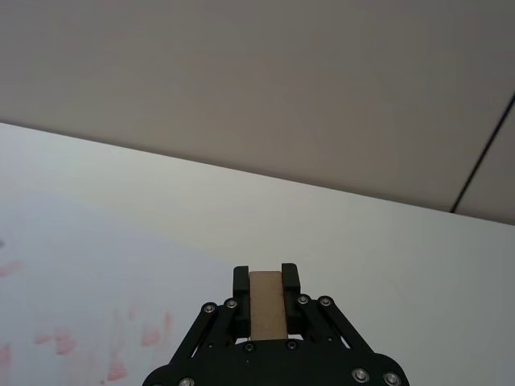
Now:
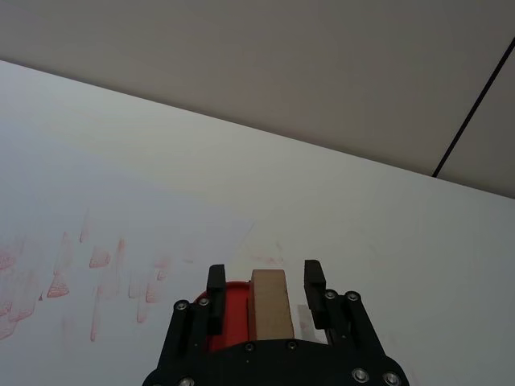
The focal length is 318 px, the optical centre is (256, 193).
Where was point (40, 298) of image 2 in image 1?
[102, 382]
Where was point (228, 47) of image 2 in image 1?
[244, 108]
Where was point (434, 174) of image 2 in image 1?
[453, 210]
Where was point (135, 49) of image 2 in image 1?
[156, 115]
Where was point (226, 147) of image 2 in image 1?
[249, 202]
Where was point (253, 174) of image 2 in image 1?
[279, 228]
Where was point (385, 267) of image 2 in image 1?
[417, 316]
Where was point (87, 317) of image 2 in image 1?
out of view
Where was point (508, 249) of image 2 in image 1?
out of view
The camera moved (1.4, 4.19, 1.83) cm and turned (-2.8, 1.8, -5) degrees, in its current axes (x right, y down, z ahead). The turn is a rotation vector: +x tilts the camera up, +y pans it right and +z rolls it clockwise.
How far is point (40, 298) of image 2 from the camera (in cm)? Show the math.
In image 1: (102, 382)
Lens distortion: small
Without the rotation = (102, 382) rotated by (2.8, -1.8, 5) degrees = (79, 350)
Disparity in y = 350 - 298 = 52 px
Pixels from centre = 350 - 193 = 157 px
Depth = (focal length · move down - pixels from centre · move ahead) / disparity = (318 · 4.19 - 157 · 1.83) / 52 = (1332.42 - 287.31) / 52 = 1045.11 / 52 = 20.1 cm
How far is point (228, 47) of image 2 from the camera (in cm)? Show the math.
In image 1: (244, 108)
Lens distortion: small
Without the rotation = (244, 108) rotated by (2.8, -1.8, 5) degrees = (242, 90)
Disparity in y = 90 - 47 = 43 px
Pixels from centre = 90 - 193 = -103 px
Depth = (focal length · move down - pixels from centre · move ahead) / disparity = (318 · 4.19 - (-103) · 1.83) / 43 = (1332.42 - (-188.49)) / 43 = 1520.91 / 43 = 35.4 cm
